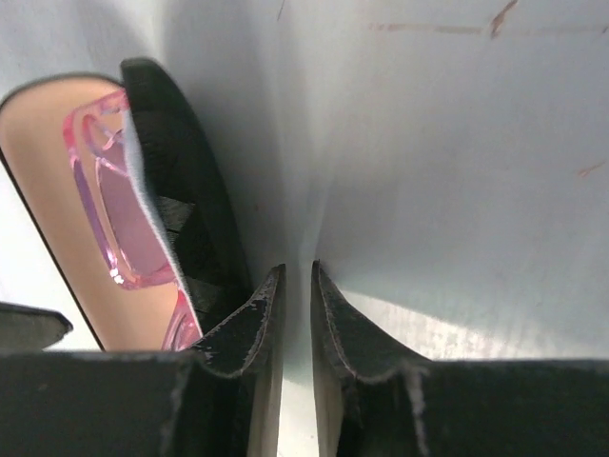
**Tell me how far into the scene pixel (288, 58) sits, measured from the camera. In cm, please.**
The camera is 11.7 centimeters from pixel (288, 58).

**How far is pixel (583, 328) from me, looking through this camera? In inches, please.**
4.1 inches or so.

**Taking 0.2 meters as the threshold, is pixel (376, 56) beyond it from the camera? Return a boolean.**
false

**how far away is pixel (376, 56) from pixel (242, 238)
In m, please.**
Around 0.092 meters, point to point.

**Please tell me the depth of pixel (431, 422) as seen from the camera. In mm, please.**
I'd estimate 30 millimeters.

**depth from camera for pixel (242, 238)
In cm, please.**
16.8 centimeters, roughly.

